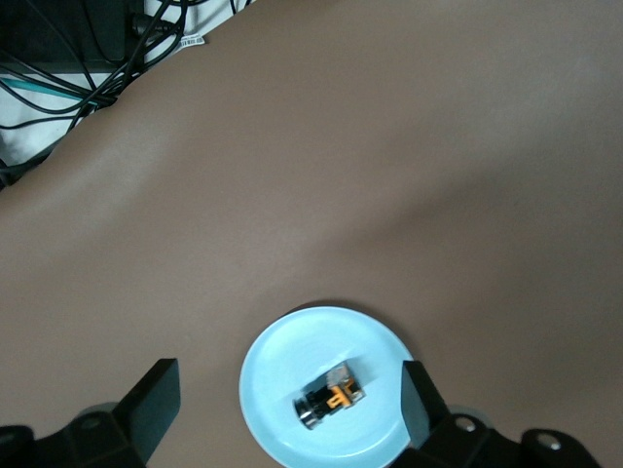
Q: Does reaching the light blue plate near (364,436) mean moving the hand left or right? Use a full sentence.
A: The lateral correction needed for the light blue plate is to the right.
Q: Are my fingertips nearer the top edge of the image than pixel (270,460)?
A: Yes.
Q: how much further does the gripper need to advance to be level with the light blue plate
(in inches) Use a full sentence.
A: In the pointing direction, the distance still to close between the jaws and the light blue plate is 8.4 in.
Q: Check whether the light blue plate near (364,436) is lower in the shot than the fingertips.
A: Yes.
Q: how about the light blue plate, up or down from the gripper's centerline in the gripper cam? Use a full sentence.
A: In the wrist camera image, pointing straight at the light blue plate requires the gripper to move down.
